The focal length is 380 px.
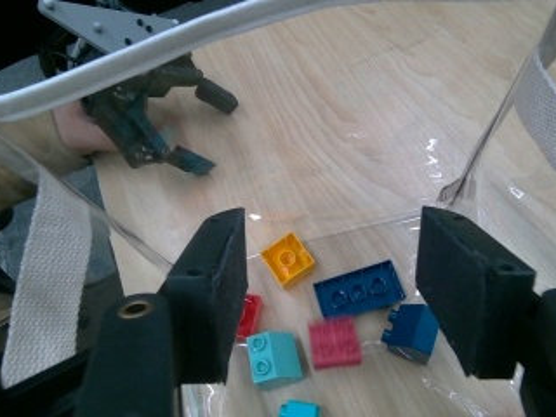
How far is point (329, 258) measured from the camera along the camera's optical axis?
309 mm

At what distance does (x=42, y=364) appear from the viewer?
158 mm

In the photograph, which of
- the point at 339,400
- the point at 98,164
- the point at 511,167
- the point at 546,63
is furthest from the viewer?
the point at 98,164

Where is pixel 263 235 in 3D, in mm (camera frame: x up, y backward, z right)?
(-23, -328, -12)

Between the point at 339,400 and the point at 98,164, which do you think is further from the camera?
the point at 98,164

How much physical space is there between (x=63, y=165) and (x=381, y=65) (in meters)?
0.336

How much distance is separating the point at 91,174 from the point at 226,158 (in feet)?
0.459

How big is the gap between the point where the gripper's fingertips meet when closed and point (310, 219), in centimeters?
21.6

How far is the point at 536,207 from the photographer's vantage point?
29.9 cm

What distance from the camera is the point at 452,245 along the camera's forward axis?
0.083 meters

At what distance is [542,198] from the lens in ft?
0.988

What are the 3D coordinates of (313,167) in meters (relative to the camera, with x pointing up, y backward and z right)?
(0.038, -0.350, 0.034)

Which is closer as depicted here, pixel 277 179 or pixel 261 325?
pixel 261 325

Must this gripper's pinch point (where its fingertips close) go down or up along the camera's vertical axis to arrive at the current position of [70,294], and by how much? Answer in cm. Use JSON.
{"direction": "down", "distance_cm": 3.2}

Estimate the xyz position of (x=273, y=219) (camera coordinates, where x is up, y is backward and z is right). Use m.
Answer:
(-0.010, -0.333, -0.003)

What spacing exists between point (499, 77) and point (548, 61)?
9.96 inches

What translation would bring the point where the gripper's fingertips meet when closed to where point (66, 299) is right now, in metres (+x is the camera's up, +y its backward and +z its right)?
(-0.034, -0.060, -0.109)

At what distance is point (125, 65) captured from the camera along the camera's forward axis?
0.142 meters

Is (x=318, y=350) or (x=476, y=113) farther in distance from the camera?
(x=476, y=113)

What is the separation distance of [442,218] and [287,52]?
379 millimetres

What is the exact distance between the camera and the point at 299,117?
381mm

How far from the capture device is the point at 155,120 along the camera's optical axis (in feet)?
1.339

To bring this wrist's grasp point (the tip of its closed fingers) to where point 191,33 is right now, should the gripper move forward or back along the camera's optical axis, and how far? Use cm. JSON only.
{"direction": "forward", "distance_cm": 3.0}

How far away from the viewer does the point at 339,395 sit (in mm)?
263

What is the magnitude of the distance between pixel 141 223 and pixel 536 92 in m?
0.314

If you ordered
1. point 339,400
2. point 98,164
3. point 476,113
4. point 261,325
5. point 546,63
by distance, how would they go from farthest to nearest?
point 98,164 → point 476,113 → point 261,325 → point 339,400 → point 546,63

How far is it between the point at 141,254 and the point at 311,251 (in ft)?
0.484
